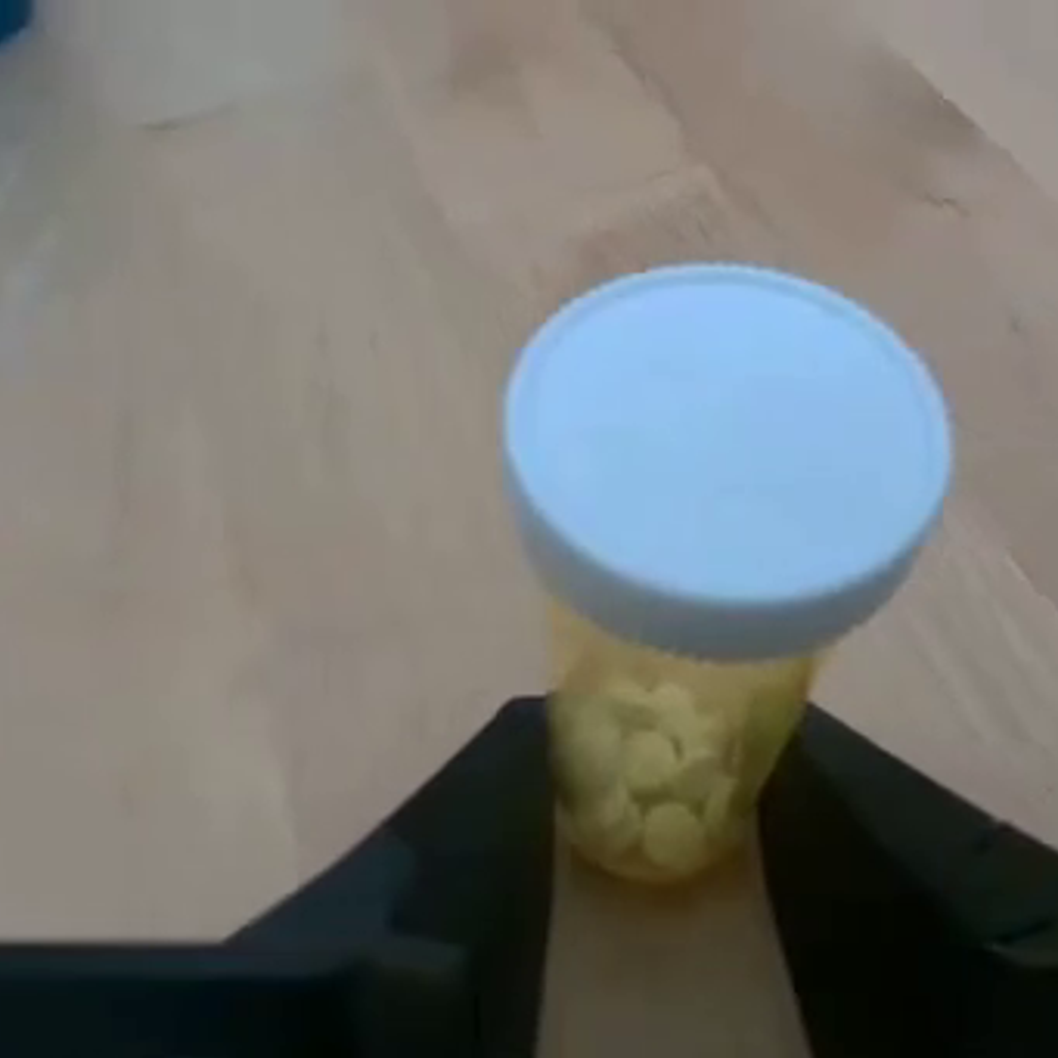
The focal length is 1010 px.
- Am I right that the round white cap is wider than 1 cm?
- Yes
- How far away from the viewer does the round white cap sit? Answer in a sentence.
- That's 6 cm.
